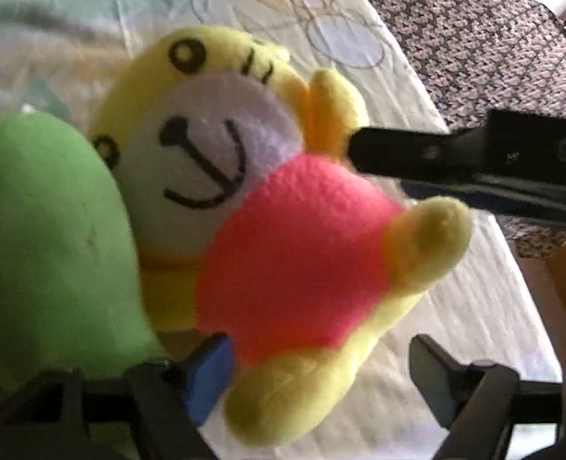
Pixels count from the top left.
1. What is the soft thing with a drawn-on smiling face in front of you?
A plush toy
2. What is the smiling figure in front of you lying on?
A pale patterned cloth
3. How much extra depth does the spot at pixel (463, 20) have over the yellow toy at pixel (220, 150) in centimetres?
Roughly 50.1 centimeters.
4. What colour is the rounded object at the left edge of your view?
Green
